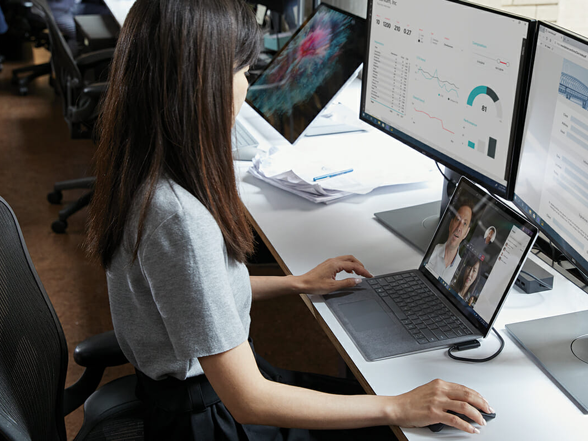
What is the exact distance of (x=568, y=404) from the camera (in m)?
0.95

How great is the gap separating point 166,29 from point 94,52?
247 cm

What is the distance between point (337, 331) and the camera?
1.14m

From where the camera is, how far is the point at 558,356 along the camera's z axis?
1.04 metres

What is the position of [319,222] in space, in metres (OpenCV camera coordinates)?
(0.06, 0.00, 1.52)

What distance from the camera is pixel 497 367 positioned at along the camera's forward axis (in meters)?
1.04

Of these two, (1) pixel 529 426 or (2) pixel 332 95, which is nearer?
(1) pixel 529 426

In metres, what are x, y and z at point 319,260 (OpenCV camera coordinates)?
(0.05, 0.08, 1.36)

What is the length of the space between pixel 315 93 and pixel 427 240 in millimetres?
586

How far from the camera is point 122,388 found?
1182 millimetres

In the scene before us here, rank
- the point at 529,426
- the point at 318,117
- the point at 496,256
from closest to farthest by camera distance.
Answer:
the point at 529,426
the point at 496,256
the point at 318,117

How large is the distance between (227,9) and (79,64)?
2339 millimetres

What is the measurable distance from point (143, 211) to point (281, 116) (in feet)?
3.53

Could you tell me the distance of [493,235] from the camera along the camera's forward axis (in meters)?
1.10

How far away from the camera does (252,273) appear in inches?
104

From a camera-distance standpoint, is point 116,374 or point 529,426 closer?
point 529,426

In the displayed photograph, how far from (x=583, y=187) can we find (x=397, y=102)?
599 millimetres

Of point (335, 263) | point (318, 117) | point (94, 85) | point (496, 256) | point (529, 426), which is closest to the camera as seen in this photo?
point (529, 426)

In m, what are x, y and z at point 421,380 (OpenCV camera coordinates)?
(0.18, 0.23, 1.01)

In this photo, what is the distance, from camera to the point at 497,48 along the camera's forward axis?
1.19 meters

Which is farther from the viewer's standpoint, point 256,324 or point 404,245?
point 256,324

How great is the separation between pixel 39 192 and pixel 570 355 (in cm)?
294

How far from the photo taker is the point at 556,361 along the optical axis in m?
1.03
